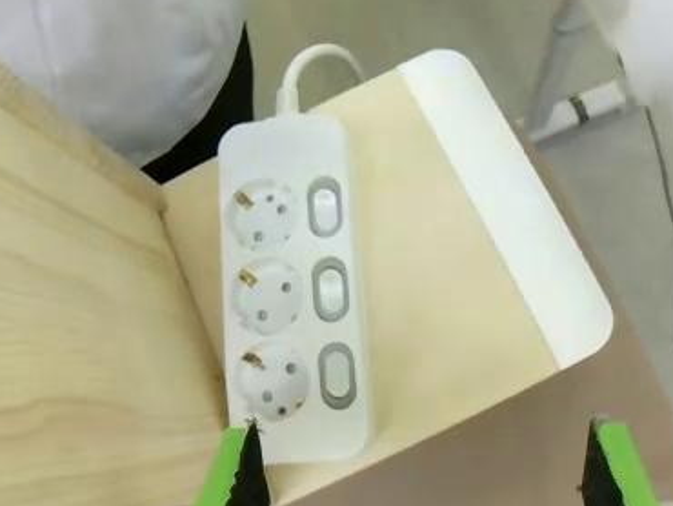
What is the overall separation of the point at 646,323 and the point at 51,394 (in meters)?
1.241

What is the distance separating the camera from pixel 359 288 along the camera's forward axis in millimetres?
322

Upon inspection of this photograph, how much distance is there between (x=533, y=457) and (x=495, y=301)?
0.107 meters

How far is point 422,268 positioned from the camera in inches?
13.90

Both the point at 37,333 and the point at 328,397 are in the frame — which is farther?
the point at 328,397

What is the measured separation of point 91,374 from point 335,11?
1399 mm

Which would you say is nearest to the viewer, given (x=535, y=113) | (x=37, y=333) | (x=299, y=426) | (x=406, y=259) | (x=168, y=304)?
(x=37, y=333)

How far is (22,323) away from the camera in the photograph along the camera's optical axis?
0.189 meters

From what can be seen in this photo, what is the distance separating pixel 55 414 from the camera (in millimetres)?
183

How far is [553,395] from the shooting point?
37.7 cm

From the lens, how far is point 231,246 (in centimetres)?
33.8

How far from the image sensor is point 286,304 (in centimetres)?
32.5

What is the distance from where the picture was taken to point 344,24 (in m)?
1.465

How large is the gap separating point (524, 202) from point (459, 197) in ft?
0.119

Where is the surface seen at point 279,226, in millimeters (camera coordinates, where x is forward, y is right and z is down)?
(333, -29, -13)

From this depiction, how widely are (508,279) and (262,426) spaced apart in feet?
0.491

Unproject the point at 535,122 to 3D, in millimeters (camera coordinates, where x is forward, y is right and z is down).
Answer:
(1236, 387, -257)

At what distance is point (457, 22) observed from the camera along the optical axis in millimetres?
1425

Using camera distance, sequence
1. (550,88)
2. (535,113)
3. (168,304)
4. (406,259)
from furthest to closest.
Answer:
(535,113) → (550,88) → (406,259) → (168,304)

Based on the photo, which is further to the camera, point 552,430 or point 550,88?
point 550,88

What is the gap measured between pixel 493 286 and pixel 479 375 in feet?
0.159

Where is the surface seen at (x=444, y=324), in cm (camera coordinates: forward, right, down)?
(34.5, 5.7, 3.8)

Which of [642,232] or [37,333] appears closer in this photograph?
[37,333]
